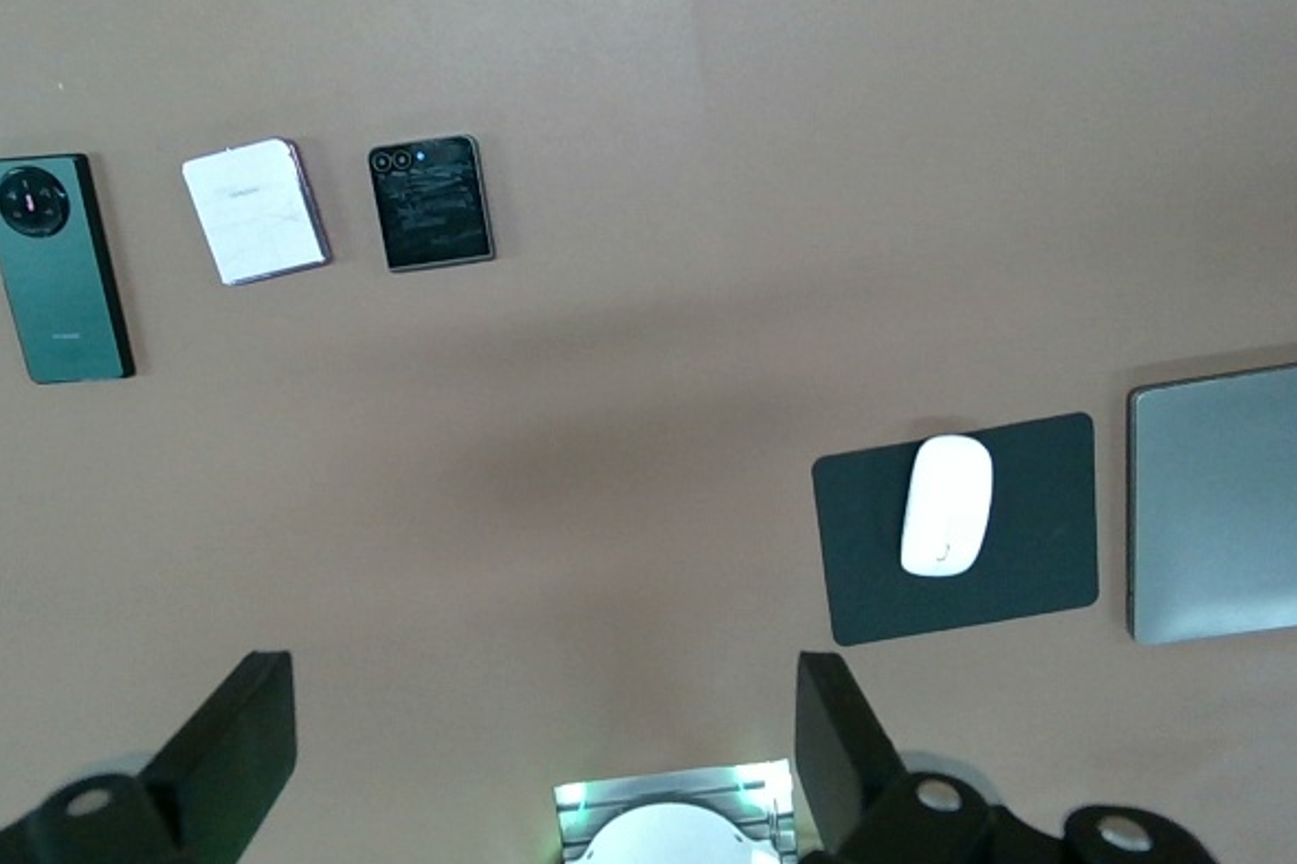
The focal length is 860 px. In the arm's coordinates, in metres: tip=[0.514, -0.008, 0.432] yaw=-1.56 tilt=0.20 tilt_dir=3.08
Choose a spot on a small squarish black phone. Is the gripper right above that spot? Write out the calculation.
Small squarish black phone: at (429, 192)
Where the gripper would land: (594, 258)
Offset right in the picture ≈ -0.108 m
Offset up in the picture ≈ 0.047 m
Picture right, in the arm's axes = (cos(yaw), sin(yaw)) = (cos(-1.56), sin(-1.56)) = (0.011, -1.000)
Picture up, in the arm's axes = (-sin(yaw), cos(yaw)) = (1.000, 0.011)
Move = offset right * picture right + offset up * picture up = -0.108 * (0.011, -1.000) + 0.047 * (1.000, 0.011) = (0.046, 0.109) m
New position = tip + move = (0.514, -0.008) + (0.046, 0.109) = (0.560, 0.101) m
Length of the move = sqrt(0.046^2 + 0.109^2) = 0.118 m
Lined up (within 0.02 m)? 0.118 >= 0.02, so no
